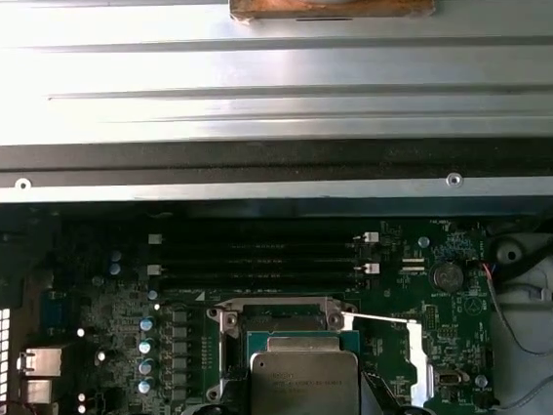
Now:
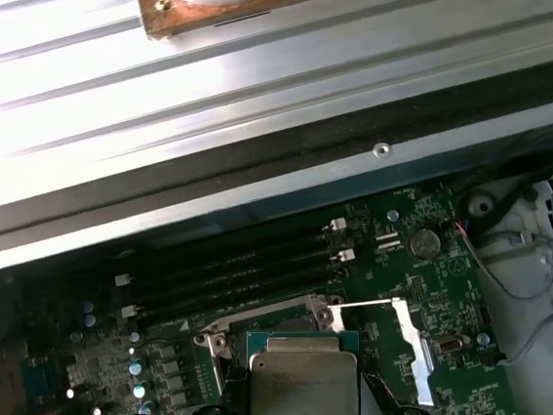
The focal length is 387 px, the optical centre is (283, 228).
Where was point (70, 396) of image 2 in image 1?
[80, 335]
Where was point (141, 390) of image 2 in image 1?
[147, 346]
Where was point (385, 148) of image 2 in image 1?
[458, 179]
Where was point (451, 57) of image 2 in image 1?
[515, 103]
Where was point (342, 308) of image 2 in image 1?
[355, 317]
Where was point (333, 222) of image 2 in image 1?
[366, 234]
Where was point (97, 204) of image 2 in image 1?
[180, 165]
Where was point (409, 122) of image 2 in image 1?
[484, 160]
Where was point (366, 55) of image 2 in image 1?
[434, 82]
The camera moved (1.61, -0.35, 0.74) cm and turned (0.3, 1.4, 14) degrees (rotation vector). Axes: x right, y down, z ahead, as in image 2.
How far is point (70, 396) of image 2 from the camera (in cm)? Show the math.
In image 1: (80, 335)
Lens distortion: small
With the camera's turn undone = (80, 335) rotated by (-0.3, -1.4, -14) degrees = (100, 386)
Parallax in x = 100 - 70 = 30 px
Pixels from centre = 100 - 283 = -183 px
Depth = (focal length * move right - pixels from centre * move ahead) / parallax = (387 * 1.61 - (-183) * 0.74) / 30 = (623.07 - (-135.42)) / 30 = 758.49 / 30 = 25.3 cm
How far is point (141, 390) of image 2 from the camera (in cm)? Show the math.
In image 1: (147, 346)
Lens distortion: small
With the camera's turn undone = (147, 346) rotated by (-0.3, -1.4, -14) degrees = (169, 380)
Parallax in x = 169 - 141 = 28 px
Pixels from centre = 169 - 283 = -114 px
Depth = (focal length * move right - pixels from centre * move ahead) / parallax = (387 * 1.61 - (-114) * 0.74) / 28 = (623.07 - (-84.36)) / 28 = 707.43 / 28 = 25.3 cm
